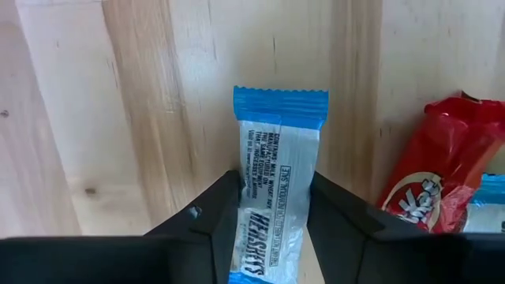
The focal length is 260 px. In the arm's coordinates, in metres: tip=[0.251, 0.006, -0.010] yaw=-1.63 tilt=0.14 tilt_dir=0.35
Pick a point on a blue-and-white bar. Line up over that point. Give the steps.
Blue-and-white bar: at (272, 229)
Where the gripper would land: (275, 183)
Offset right in the image ≈ -0.001 m
Offset up in the image ≈ -0.011 m
Image right, in the arm's axes = (cos(yaw), sin(yaw)) = (cos(-1.63), sin(-1.63)) = (-0.059, -0.998)
Image up, in the arm's axes = (-sin(yaw), cos(yaw)) = (0.998, -0.059)
Move = offset right * image right + offset up * image up = -0.001 * (-0.059, -0.998) + (-0.011) * (0.998, -0.059) = (-0.011, 0.002) m
Goal = tip + move = (0.251, 0.006) + (-0.011, 0.002) = (0.240, 0.008) m
Distance to move = sqrt((-0.011)^2 + 0.002^2) = 0.011 m
Already lined up (within 0.02 m)? 0.011 < 0.02, so yes
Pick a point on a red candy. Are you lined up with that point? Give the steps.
Red candy: at (438, 177)
Where the gripper would land: (275, 183)
Offset right in the image ≈ 0.058 m
Offset up in the image ≈ 0.009 m
Image right, in the arm's axes = (cos(yaw), sin(yaw)) = (cos(-1.63), sin(-1.63)) = (-0.059, -0.998)
Image up, in the arm's axes = (-sin(yaw), cos(yaw)) = (0.998, -0.059)
Move = offset right * image right + offset up * image up = 0.058 * (-0.059, -0.998) + 0.009 * (0.998, -0.059) = (0.006, -0.058) m
Goal = tip + move = (0.251, 0.006) + (0.006, -0.058) = (0.257, -0.052) m
Distance to move = sqrt(0.006^2 + (-0.058)^2) = 0.058 m
Lined up (within 0.02 m)? 0.058 >= 0.02, so no
